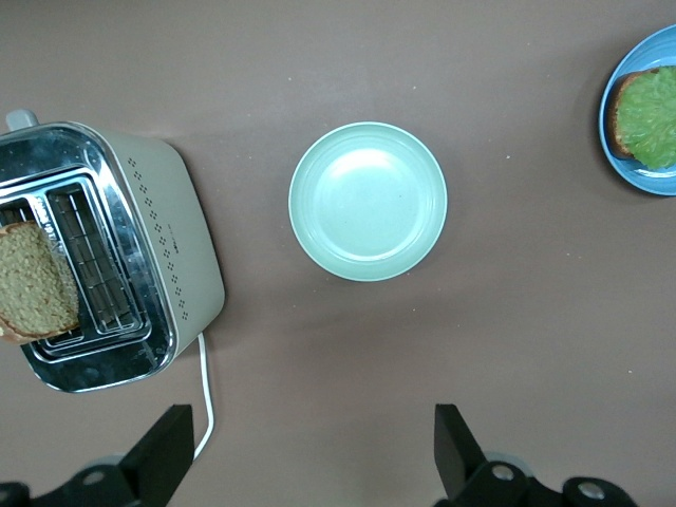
(1) So, the mint-green plate at x=367, y=194 or the toaster, which would you say is farther from the gripper's fingertips?
Solution: mint-green plate
(2) For moving the toaster to the bread slice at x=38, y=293, state the direction in the image: up or down.
Solution: down
(3) Name the horizontal side of the gripper, as seen in the picture, where the bread slice is.
Solution: left
